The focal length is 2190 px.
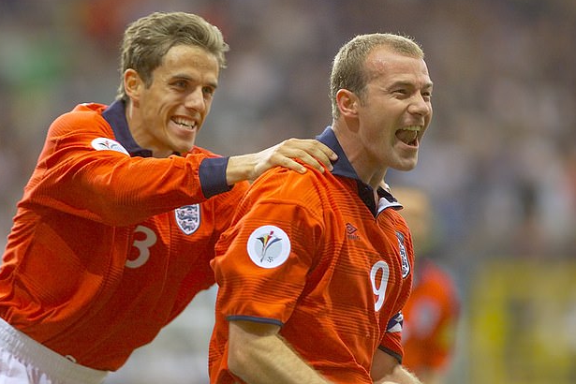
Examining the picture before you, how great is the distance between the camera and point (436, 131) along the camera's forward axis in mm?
28095

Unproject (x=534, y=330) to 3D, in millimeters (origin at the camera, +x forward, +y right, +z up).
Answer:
(22532, 2533, -1420)

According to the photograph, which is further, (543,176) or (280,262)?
(543,176)

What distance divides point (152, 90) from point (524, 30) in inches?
926

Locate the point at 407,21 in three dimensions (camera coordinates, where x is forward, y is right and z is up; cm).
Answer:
(3085, 169, 241)

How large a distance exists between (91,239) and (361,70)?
1.64 m

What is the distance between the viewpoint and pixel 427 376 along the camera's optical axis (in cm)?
1553

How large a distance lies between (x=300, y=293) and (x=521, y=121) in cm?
2260

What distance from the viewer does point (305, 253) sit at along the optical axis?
723 centimetres

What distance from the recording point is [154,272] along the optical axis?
30.7ft

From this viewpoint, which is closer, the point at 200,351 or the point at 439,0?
the point at 200,351

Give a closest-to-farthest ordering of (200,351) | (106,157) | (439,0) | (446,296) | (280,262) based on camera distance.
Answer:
(280,262), (106,157), (446,296), (200,351), (439,0)

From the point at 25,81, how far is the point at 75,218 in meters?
18.2

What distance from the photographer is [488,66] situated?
1230 inches

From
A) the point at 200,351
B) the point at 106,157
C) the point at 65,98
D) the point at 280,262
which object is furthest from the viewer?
the point at 65,98

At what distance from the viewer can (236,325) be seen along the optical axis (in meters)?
7.12

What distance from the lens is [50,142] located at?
8.91m

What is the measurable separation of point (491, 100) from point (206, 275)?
67.2 ft

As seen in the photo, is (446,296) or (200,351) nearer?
(446,296)

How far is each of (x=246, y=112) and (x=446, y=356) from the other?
1190 cm

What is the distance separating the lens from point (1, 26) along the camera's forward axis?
89.9ft

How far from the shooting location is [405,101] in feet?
25.8

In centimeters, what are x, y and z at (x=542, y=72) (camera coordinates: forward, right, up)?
(3144, 365, 171)
